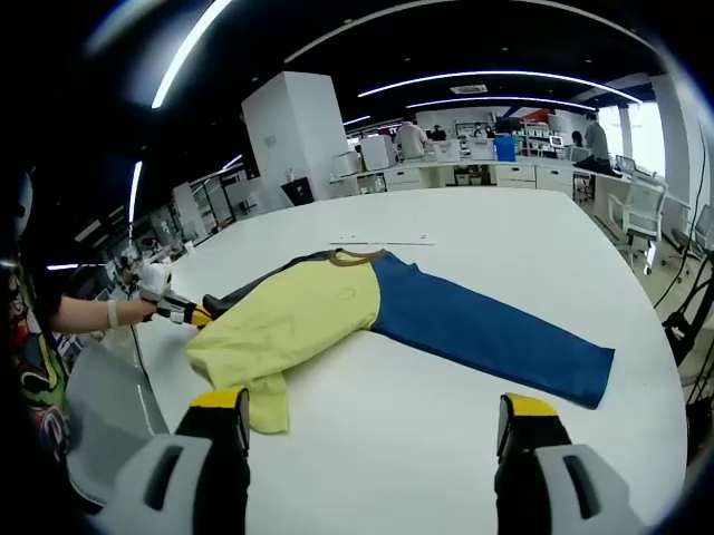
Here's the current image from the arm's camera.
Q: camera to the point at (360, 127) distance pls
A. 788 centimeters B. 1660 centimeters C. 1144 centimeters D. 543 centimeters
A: D.
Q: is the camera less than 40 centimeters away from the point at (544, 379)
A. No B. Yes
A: B.
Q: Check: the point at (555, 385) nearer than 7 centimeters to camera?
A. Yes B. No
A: B.
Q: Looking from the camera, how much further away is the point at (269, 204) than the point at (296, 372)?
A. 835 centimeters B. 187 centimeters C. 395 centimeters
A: B.
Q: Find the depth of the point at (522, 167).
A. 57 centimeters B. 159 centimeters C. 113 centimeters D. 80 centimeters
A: B.
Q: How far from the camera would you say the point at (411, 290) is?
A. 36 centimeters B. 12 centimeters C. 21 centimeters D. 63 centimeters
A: A.
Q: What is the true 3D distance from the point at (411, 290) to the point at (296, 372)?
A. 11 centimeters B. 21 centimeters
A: B.
